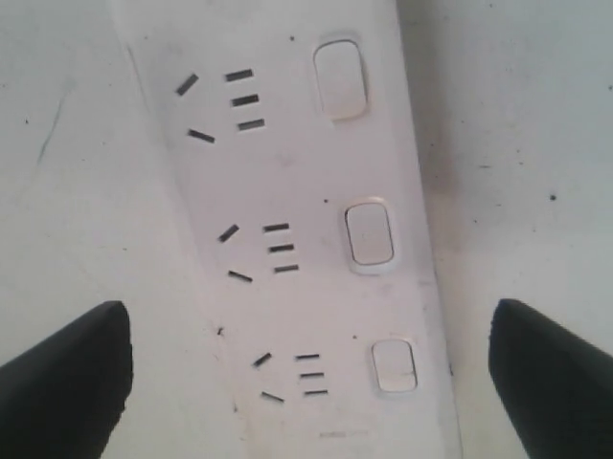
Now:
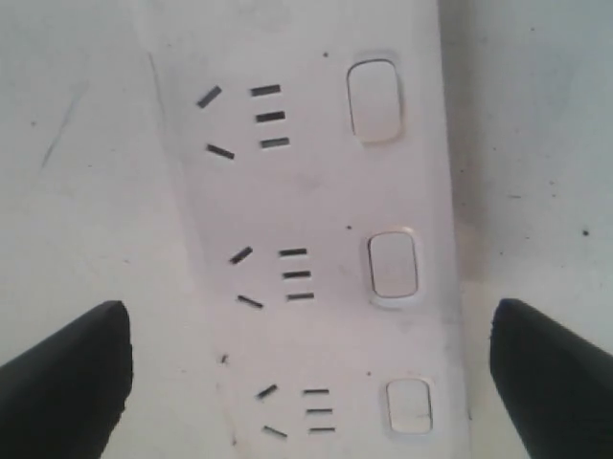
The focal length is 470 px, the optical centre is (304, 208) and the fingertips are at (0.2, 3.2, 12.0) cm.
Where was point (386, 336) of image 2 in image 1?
[368, 300]
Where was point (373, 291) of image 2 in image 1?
[352, 259]
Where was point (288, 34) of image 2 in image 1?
[256, 21]
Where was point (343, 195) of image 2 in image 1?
[318, 171]
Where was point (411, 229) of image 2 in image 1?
[383, 199]
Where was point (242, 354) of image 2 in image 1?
[237, 326]
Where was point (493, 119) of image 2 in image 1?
[459, 93]
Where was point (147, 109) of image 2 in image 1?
[134, 103]
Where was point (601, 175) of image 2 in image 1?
[565, 141]
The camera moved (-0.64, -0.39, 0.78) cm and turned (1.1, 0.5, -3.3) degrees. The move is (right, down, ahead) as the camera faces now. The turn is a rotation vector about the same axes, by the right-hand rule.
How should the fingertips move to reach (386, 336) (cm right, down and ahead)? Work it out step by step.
Same point in image 1: (368, 300)
Lens distortion: small
Corrected for the turn = (368, 300) rotated by (-1.1, -0.5, 3.3) degrees = (358, 313)
Parallax in x = 358 - 386 = -28 px
Pixels from centre = 358 - 304 = 54 px
Depth = (focal length * move right - pixels from centre * move ahead) / parallax = (470 * (-0.64) - 54 * 0.78) / (-28) = (-300.8 - 42.12) / (-28) = -342.92 / (-28) = 12.2 cm
Right of the camera = (x - centre x) * depth / focal length = (386 - 304) * 12.2 / 470 = 2.1 cm
Down from the camera = (y - centre y) * depth / focal length = (336 - 208) * 12.2 / 470 = 3.3 cm
From the fingertips = (right, down, depth) - fingertips = (2.1, 3.3, 12.2) - (0.2, 3.2, 12.0) = (1.9, 0.1, 0.2) cm
Between the fingers? yes
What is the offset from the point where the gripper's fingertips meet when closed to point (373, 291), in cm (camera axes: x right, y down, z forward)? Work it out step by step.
Same point in image 1: (352, 259)
Lens distortion: small
Corrected for the turn = (352, 259) rotated by (-1.1, -0.5, 3.3) degrees = (345, 271)
Parallax in x = 345 - 373 = -28 px
Pixels from centre = 345 - 304 = 41 px
Depth = (focal length * move right - pixels from centre * move ahead) / parallax = (470 * (-0.64) - 41 * 0.78) / (-28) = (-300.8 - 31.98) / (-28) = -332.78 / (-28) = 11.9 cm
Right of the camera = (x - centre x) * depth / focal length = (373 - 304) * 11.9 / 470 = 1.7 cm
Down from the camera = (y - centre y) * depth / focal length = (291 - 208) * 11.9 / 470 = 2.1 cm
From the fingertips = (right, down, depth) - fingertips = (1.7, 2.1, 11.9) - (0.2, 3.2, 12.0) = (1.5, -1.1, -0.1) cm
Between the fingers? maybe
